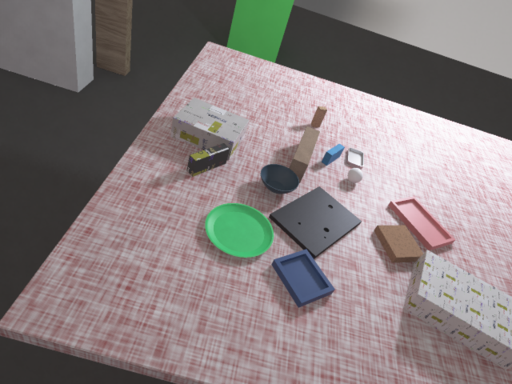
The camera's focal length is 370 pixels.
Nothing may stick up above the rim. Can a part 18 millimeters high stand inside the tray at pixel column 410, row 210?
no

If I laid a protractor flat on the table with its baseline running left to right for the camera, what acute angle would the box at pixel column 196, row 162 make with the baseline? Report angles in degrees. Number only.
45

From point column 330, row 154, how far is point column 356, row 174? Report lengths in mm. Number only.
88

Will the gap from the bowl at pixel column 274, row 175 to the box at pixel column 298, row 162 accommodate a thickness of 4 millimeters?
yes

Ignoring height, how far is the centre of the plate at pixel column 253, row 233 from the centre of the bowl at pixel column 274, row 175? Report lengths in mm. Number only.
178

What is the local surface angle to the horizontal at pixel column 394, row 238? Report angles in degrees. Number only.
0

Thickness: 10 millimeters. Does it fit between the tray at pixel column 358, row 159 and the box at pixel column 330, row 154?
yes

